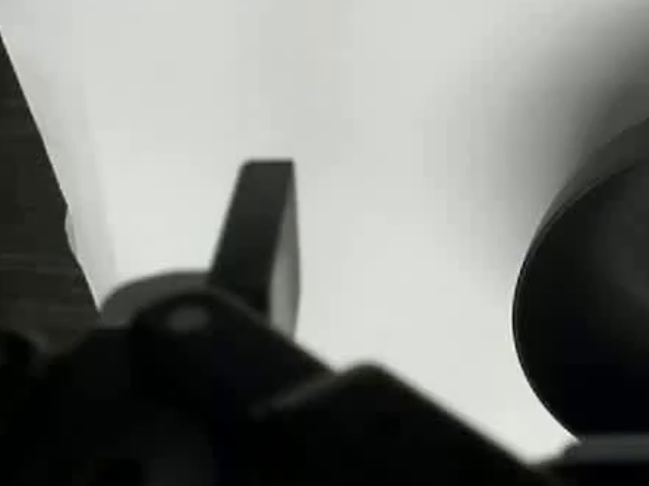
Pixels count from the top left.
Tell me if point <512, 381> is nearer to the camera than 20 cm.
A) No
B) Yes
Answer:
A
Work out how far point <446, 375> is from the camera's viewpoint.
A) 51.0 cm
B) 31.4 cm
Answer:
A
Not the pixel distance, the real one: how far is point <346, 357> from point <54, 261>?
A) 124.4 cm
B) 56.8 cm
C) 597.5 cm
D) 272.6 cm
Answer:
A
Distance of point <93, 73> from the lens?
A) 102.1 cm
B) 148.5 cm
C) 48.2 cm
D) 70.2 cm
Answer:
C
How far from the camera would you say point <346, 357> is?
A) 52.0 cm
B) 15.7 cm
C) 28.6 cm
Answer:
A
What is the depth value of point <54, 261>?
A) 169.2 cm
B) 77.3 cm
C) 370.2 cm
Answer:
A
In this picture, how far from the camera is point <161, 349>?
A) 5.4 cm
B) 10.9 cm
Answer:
B
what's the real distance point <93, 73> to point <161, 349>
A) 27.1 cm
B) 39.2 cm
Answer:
B
